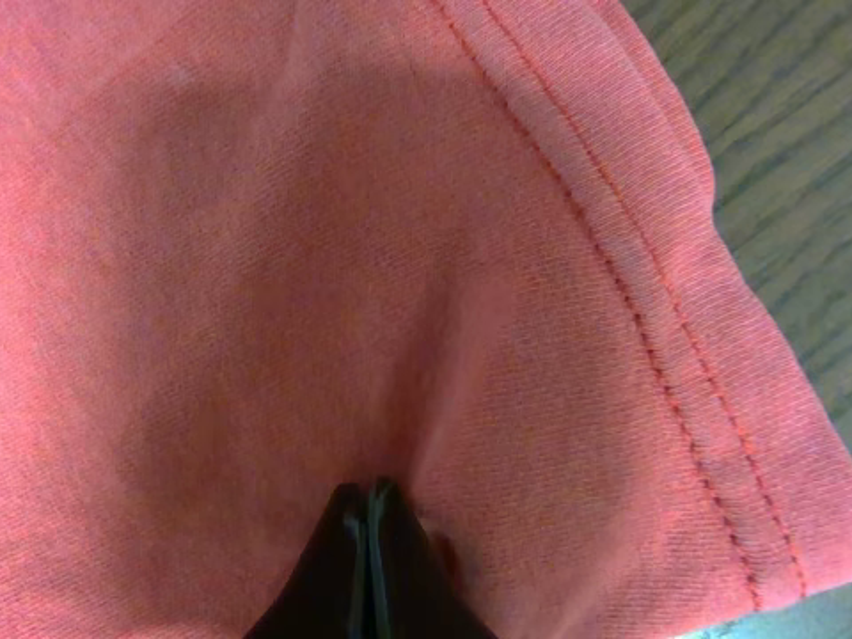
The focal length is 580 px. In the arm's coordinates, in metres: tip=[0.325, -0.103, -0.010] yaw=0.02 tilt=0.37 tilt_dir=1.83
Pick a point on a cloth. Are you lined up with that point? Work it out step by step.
Cloth: at (249, 251)
Where the gripper would land: (363, 527)
Error right in the image ≈ -0.019 m
Error up in the image ≈ 0.045 m
Image right, in the arm's axes = (cos(yaw), sin(yaw)) = (cos(0.02), sin(0.02)) = (1.000, 0.020)
Image up, in the arm's axes = (-sin(yaw), cos(yaw)) = (-0.020, 1.000)
Move = error right · image right + error up · image up = -0.019 · (1.000, 0.020) + 0.045 · (-0.020, 1.000) = (-0.020, 0.045) m
New position = tip + move = (0.325, -0.103) + (-0.020, 0.045) = (0.305, -0.058) m
Length of the move = √((-0.020)² + 0.045²) = 0.049 m
Lined up (within 0.02 m)? 0.049 ≥ 0.02, so no
